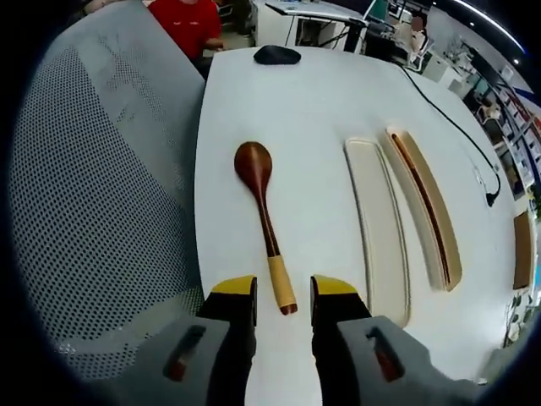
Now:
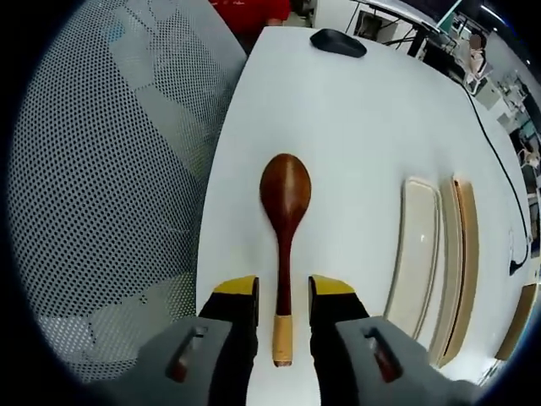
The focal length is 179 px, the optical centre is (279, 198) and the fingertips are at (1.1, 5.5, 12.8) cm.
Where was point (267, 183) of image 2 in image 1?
[240, 159]
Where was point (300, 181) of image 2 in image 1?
[263, 156]
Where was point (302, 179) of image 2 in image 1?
[264, 155]
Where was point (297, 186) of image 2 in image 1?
[261, 158]
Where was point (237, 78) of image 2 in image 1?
[200, 99]
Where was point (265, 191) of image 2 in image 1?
[239, 166]
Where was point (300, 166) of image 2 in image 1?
[260, 147]
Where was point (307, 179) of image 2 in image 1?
[267, 154]
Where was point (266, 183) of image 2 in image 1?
[239, 159]
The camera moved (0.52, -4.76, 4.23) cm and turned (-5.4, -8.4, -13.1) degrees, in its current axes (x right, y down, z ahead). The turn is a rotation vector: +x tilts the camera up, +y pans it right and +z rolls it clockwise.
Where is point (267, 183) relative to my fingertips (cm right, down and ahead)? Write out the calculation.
Match in image 1: (240, 159)
Lens distortion: small
With the camera's turn undone = (240, 159) rotated by (5.4, 8.4, 13.1) degrees = (278, 137)
Disparity in y = 137 − 183 = -46 px
Pixels from centre = 137 − 198 = -61 px
Depth = (focal length × move down − pixels from centre × move ahead) / disparity = (179 × (-4.76) − (-61) × 4.23) / (-46) = (-852.04 − (-258.03)) / (-46) = -594.01 / (-46) = 12.9 cm
Right of the camera = (x − centre x) × depth / focal length = (267 − 279) × 12.9 / 179 = -0.9 cm
Down from the camera = (y − centre y) × depth / focal length = (183 − 198) × 12.9 / 179 = -1.1 cm
From the fingertips = (right, down, depth) − fingertips = (-0.9, -1.1, 12.9) − (1.1, 5.5, 12.8) = (-2.0, -6.6, 0.1) cm
Would the fingertips close on that exact spot? no
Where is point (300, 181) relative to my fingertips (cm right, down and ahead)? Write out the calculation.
Match in image 1: (263, 156)
Lens distortion: small
With the camera's turn undone = (263, 156) rotated by (5.4, 8.4, 13.1) degrees = (301, 138)
Disparity in y = 138 − 181 = -43 px
Pixels from centre = 138 − 198 = -60 px
Depth = (focal length × move down − pixels from centre × move ahead) / disparity = (179 × (-4.76) − (-60) × 4.23) / (-43) = (-852.04 − (-253.8)) / (-43) = -598.24 / (-43) = 13.9 cm
Right of the camera = (x − centre x) × depth / focal length = (300 − 279) × 13.9 / 179 = 1.6 cm
Down from the camera = (y − centre y) × depth / focal length = (181 − 198) × 13.9 / 179 = -1.3 cm
From the fingertips = (right, down, depth) − fingertips = (1.6, -1.3, 13.9) − (1.1, 5.5, 12.8) = (0.5, -6.8, 1.1) cm
Would the fingertips close on that exact spot? no
